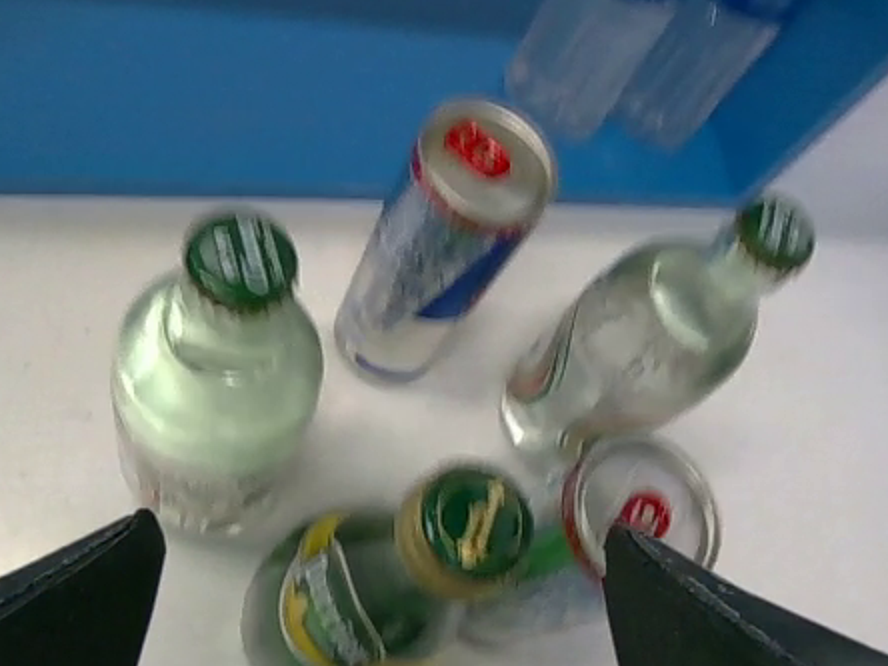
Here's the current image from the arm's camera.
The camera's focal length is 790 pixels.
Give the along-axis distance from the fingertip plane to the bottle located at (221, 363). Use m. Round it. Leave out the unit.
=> 0.07
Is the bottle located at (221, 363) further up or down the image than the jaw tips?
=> up
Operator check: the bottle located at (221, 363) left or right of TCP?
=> left
